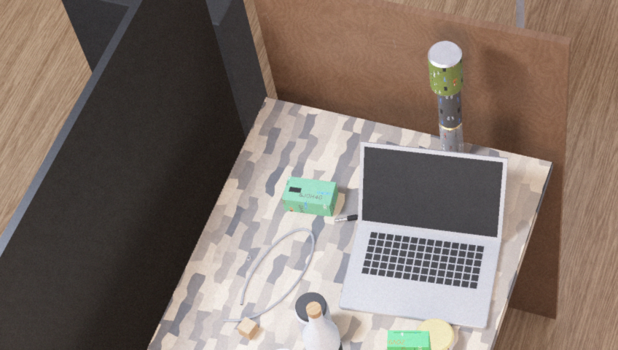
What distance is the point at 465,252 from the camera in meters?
3.056

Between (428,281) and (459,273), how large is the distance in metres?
0.073

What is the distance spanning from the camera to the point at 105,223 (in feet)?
9.607

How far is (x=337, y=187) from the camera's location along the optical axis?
3.178 meters

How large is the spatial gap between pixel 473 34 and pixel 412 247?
1.645 ft

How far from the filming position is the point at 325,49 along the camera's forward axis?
325.4 centimetres

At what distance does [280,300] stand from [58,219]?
588 mm

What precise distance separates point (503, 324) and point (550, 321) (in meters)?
0.138

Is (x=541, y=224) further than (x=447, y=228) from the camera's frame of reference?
Yes

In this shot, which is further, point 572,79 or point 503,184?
point 572,79

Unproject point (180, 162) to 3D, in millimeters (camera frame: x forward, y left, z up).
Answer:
(3242, 309, 29)

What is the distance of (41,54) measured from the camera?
188.80 inches

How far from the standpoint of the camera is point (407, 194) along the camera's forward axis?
10.085ft

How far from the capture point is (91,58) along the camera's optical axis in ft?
13.945

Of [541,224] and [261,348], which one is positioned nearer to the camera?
[261,348]

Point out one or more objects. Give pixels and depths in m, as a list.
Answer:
- box (310,196): 3.147 m
- bottle (320,331): 2.745 m

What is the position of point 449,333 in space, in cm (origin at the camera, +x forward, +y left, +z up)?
(292.4, -30.4, -34.4)

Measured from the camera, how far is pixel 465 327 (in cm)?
296.3
